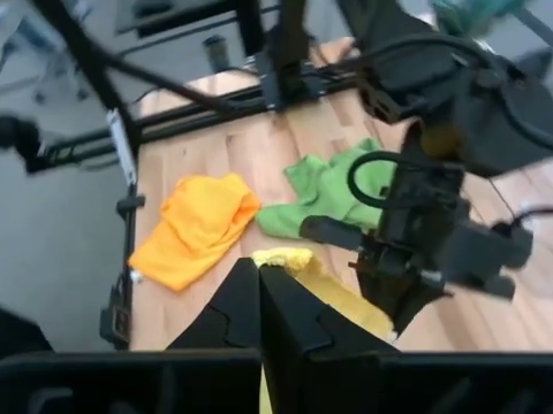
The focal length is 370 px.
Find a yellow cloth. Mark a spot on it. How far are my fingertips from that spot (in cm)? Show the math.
Where the fingertips would meet: at (260, 273), depth ~ 10.9 cm
Yellow cloth: at (210, 208), depth ~ 65.8 cm
Forward = object depth - fingertip depth = 65.8 - 10.9 = 54.9 cm
Right of the fingertips ~ -3.6 cm
Down from the fingertips ~ -2.1 cm
Distance = sqrt(forward**2 + right**2 + down**2) = sqrt(54.9**2 + (-3.6)**2 + (-2.1)**2) = 55.1 cm
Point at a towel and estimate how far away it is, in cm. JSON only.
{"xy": [317, 177], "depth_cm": 64.5}
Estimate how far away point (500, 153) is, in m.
0.244
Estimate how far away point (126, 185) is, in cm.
81.5
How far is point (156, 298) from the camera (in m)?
0.624
